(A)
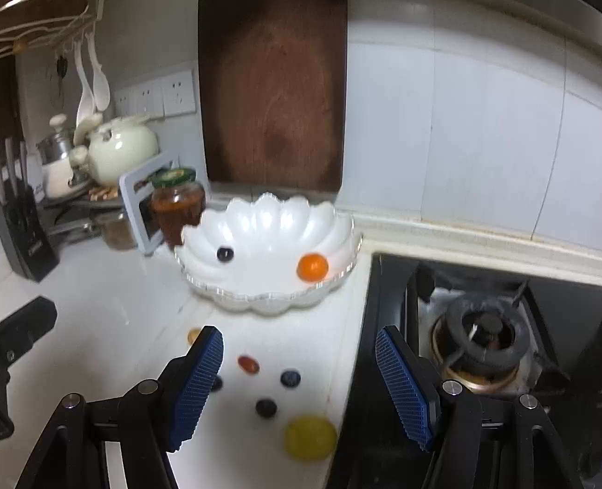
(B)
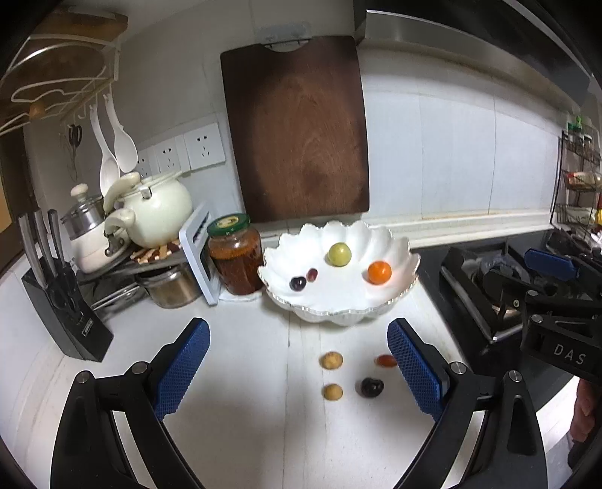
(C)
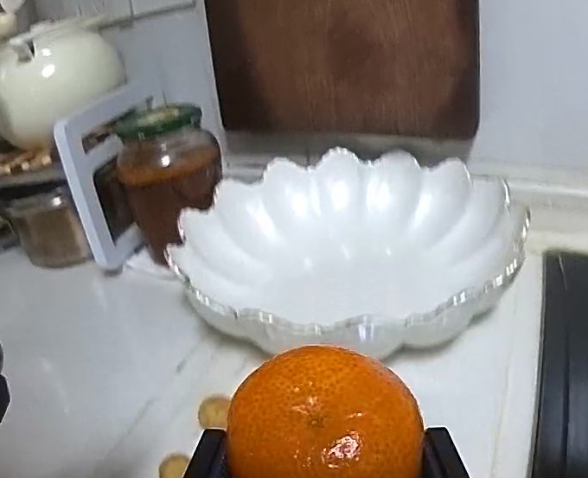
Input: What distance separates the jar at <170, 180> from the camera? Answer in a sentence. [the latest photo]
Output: The photo places the jar at <170, 180> at a depth of 0.470 m.
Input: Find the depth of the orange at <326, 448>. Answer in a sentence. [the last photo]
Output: The orange at <326, 448> sits 0.095 m from the camera.
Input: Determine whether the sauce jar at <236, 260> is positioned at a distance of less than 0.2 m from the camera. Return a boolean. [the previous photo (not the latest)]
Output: false
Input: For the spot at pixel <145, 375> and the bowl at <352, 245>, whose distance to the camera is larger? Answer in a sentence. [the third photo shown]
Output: Of the spot at pixel <145, 375> and the bowl at <352, 245>, the one with the larger depth is the bowl at <352, 245>.
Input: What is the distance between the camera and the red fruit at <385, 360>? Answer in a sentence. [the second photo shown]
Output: Measured from the camera, the red fruit at <385, 360> is 0.274 m away.
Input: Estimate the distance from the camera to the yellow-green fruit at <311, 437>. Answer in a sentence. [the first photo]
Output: The yellow-green fruit at <311, 437> has a depth from the camera of 0.200 m.
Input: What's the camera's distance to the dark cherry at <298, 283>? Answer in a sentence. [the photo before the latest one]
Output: The dark cherry at <298, 283> has a depth from the camera of 0.420 m.
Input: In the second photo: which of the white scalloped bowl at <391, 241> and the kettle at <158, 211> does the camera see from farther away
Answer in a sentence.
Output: Ranking the white scalloped bowl at <391, 241> and the kettle at <158, 211> by depth, the farther comes out as the white scalloped bowl.
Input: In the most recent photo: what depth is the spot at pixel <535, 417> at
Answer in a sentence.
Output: The camera sees the spot at pixel <535, 417> at a depth of 0.294 m.
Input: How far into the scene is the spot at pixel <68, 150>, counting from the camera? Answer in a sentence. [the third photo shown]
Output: The distance from the camera to the spot at pixel <68, 150> is 0.449 m.
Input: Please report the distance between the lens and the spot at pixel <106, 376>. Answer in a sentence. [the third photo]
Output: The spot at pixel <106, 376> lies at roughly 0.389 m from the camera.
